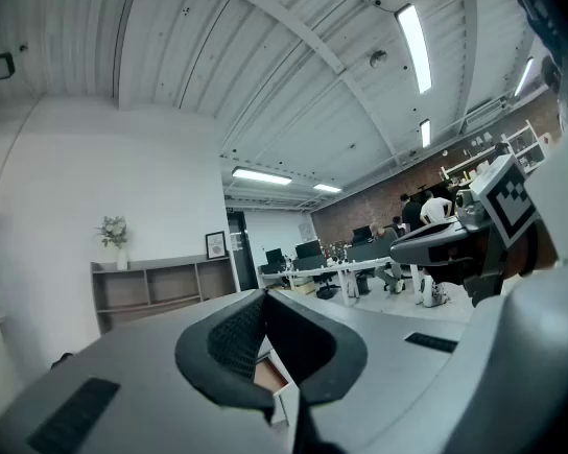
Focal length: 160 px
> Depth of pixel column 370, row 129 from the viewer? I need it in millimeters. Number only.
2603
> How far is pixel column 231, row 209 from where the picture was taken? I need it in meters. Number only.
3.734
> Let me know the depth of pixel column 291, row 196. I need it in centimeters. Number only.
462.3
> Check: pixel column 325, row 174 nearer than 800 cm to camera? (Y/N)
Y
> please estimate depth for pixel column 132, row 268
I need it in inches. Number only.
28.0
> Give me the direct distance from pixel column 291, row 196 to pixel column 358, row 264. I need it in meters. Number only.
2.809
